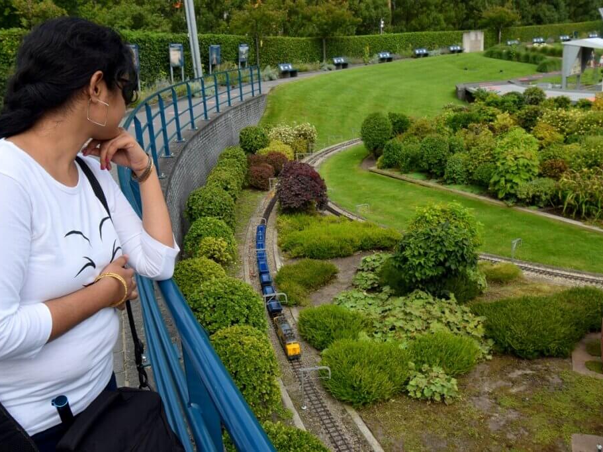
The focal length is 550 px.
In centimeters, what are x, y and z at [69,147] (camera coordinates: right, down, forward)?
(-73, -25, 171)

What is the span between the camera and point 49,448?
1.56 metres

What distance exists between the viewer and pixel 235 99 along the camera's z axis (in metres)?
21.2

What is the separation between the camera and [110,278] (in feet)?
5.81

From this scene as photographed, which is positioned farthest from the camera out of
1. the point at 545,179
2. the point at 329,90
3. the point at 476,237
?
the point at 329,90

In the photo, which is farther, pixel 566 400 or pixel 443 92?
pixel 443 92

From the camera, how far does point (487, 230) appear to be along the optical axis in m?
13.4

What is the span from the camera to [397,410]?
735cm

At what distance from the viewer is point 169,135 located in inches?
526

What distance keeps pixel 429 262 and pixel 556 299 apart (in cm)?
225

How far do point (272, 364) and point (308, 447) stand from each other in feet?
3.99

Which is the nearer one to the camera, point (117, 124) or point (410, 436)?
point (117, 124)

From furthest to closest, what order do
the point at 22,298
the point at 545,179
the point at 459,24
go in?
the point at 459,24, the point at 545,179, the point at 22,298

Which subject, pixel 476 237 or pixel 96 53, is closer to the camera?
pixel 96 53

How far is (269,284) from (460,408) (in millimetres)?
4171

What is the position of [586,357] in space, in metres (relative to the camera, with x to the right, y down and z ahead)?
(4.31, 1.98, 8.45)

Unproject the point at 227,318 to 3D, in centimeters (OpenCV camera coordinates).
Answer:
(-98, 123, 730)

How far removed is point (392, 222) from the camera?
14184mm

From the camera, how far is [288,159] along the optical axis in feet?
60.1

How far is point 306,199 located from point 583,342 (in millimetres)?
7052

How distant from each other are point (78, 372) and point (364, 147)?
20.1 meters

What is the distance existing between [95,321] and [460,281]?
8792mm

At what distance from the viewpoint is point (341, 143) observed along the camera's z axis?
22732mm
